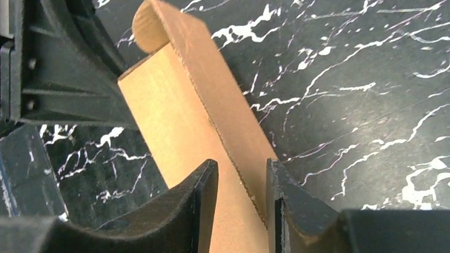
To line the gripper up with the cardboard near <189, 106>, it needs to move 3.2 centimeters to the left.
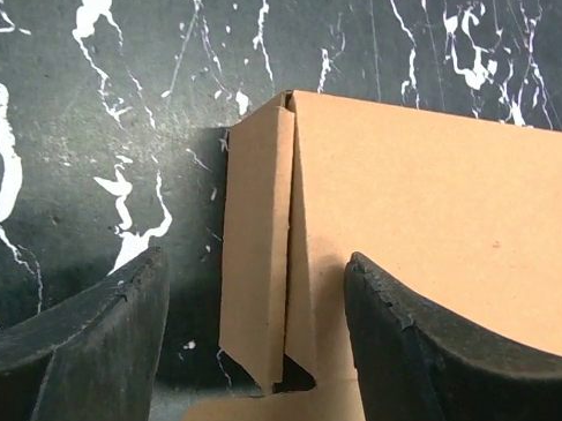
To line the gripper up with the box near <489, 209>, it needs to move 8.6 centimeters to the right.
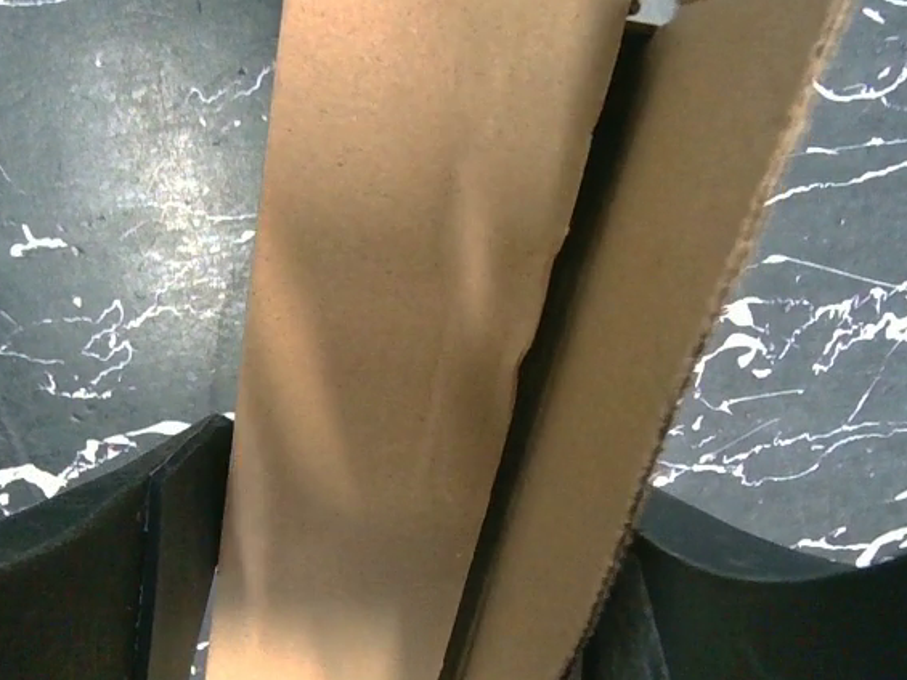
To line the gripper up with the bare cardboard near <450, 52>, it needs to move 1.4 centimeters to the right.
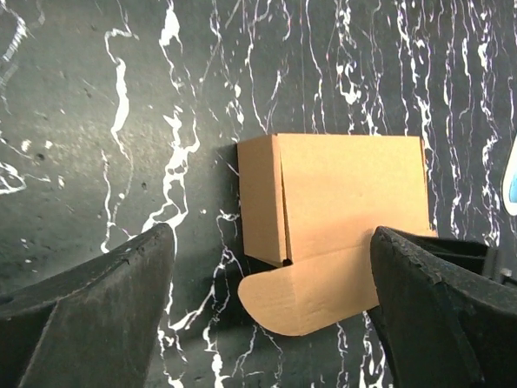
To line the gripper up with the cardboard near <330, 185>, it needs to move 4.4 centimeters to the right.
